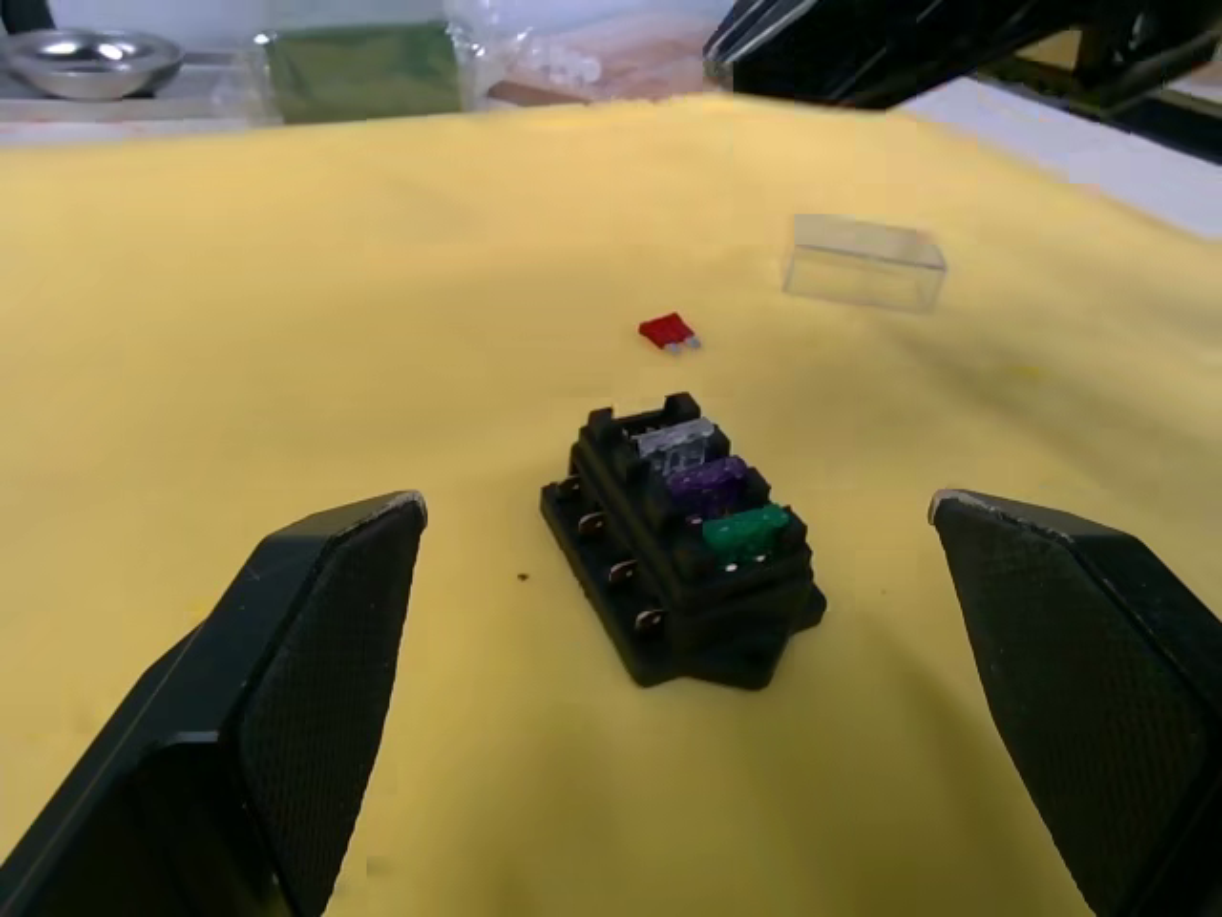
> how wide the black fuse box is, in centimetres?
4.8 centimeters
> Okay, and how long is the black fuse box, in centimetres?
7.5 centimeters
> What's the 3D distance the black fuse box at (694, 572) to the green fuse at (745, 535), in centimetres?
1.4 centimeters
